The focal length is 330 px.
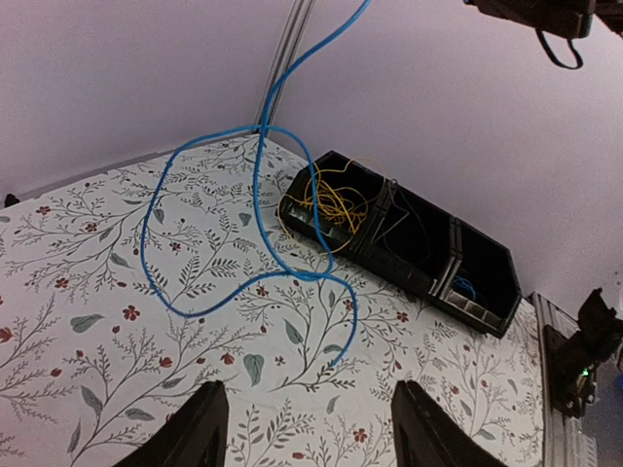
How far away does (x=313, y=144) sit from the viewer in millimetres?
736

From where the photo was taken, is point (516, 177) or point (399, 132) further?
point (399, 132)

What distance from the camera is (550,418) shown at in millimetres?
322

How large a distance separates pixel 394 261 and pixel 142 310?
30.6cm

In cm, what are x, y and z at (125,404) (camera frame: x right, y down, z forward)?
(-14.3, 13.6, 20.6)

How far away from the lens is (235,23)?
508 millimetres

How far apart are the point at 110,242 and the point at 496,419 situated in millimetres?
493

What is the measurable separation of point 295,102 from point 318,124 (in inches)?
3.02

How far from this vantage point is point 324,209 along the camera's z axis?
51.3cm

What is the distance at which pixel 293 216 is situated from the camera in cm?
43.9

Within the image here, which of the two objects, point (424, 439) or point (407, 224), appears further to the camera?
point (407, 224)

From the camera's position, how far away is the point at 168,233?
376 mm

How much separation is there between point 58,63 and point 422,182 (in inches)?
25.87

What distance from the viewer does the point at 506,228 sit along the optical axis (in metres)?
0.594

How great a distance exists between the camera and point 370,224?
0.427 meters

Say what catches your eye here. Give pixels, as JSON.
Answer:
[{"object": "blue cable", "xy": [256, 175]}]

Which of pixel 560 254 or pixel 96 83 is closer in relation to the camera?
pixel 96 83

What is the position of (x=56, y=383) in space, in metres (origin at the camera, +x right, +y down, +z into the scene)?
(-0.199, 0.122, 0.190)
